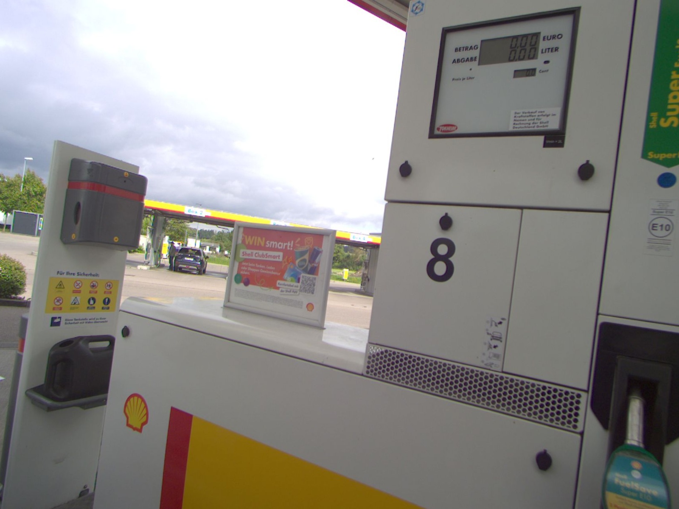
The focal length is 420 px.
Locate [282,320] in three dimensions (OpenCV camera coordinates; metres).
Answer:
(-1.66, 1.88, 12.23)

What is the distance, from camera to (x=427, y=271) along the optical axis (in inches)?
1064

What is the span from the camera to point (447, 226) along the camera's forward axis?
110 ft

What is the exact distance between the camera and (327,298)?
22.3 meters

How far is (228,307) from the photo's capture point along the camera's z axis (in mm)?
13567

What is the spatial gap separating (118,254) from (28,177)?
192ft

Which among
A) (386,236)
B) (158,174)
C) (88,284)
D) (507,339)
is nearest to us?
(158,174)

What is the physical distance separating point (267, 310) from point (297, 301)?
12.7 feet

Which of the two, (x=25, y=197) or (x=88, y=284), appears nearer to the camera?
(x=88, y=284)

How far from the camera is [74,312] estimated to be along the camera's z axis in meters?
8.00

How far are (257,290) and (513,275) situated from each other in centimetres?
1697

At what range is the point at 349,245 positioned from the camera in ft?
105

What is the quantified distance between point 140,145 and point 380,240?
2439 cm

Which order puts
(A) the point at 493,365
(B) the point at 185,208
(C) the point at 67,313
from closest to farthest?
(C) the point at 67,313 < (A) the point at 493,365 < (B) the point at 185,208

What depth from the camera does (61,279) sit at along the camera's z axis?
1428 centimetres

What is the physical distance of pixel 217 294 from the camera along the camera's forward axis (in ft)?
54.1

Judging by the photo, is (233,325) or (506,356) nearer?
(233,325)

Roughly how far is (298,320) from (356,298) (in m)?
11.5

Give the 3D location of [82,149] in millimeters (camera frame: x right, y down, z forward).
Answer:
(-1221, -481, 1982)

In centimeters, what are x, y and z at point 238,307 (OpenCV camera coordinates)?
(-336, 171, 1390)

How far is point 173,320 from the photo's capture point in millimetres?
8594

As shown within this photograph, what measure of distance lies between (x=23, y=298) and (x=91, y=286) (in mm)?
5285

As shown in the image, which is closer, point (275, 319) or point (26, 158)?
point (275, 319)
